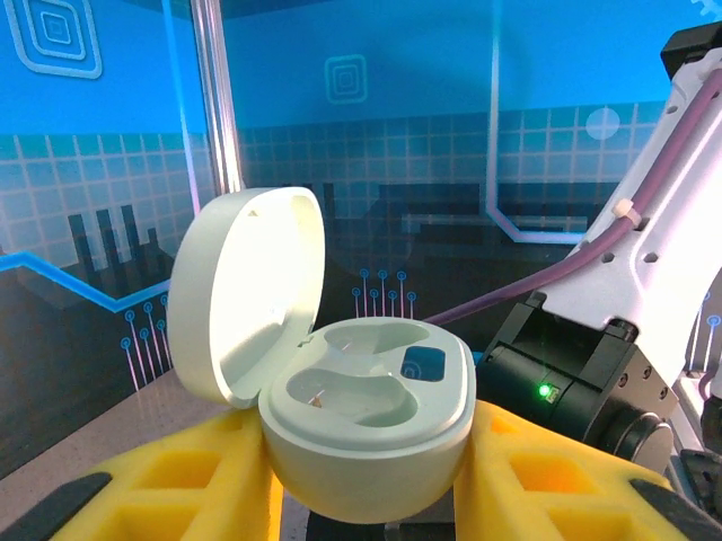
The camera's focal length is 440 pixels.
(1) How far back from the lens is the spot at pixel (363, 147) in inches?
Solution: 30.2 in
(2) Range to the spot at pixel (652, 389) in inches?
Solution: 7.6 in
(3) If I'm looking through this camera, how far away is the spot at pixel (373, 216) in inches?
Solution: 31.4 in
